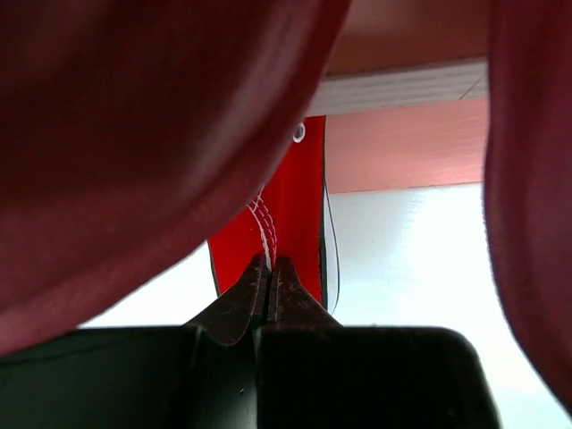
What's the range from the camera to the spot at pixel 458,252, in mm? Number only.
220
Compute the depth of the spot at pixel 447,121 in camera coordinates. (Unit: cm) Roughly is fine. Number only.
20
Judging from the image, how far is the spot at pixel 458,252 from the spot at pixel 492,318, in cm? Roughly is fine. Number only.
5
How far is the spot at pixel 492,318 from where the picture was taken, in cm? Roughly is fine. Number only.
22
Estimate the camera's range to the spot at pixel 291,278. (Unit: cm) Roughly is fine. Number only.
11
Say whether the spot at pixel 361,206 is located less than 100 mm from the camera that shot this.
no
